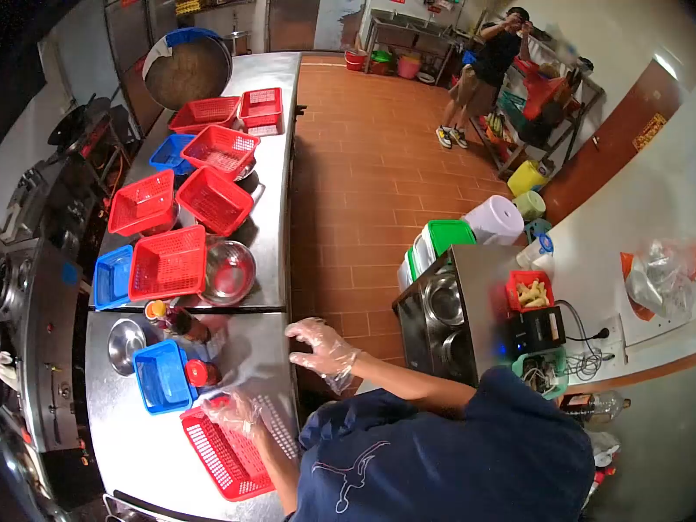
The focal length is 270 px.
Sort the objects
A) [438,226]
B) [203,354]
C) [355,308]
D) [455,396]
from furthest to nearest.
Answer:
1. [355,308]
2. [438,226]
3. [203,354]
4. [455,396]

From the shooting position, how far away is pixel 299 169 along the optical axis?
2.057 meters

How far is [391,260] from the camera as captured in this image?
6.031 feet

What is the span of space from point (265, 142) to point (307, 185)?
0.927 meters

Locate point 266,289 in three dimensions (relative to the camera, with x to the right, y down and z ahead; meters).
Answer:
(-0.235, 0.082, 0.735)

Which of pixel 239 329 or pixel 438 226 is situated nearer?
pixel 239 329

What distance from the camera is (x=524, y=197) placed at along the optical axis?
218.2 cm

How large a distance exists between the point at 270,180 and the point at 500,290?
0.968 m

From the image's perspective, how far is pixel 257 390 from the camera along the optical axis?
0.622m

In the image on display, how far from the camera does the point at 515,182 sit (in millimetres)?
2265

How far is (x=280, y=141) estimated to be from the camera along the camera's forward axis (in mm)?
1035

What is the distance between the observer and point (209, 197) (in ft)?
2.597

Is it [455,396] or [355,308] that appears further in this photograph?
[355,308]

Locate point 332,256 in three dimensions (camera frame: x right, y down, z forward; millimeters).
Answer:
(-99, -29, 1742)

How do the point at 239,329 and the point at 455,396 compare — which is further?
the point at 239,329

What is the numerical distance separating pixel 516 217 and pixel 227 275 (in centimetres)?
138.7

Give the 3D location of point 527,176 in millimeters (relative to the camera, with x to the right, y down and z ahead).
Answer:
(1823, -883, 2180)

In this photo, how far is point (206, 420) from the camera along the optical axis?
54.9 cm

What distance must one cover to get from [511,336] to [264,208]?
3.159 feet

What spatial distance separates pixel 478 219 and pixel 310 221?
1.098m

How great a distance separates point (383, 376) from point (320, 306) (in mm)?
1170

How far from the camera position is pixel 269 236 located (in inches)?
32.55

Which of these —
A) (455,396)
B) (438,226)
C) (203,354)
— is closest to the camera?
(455,396)
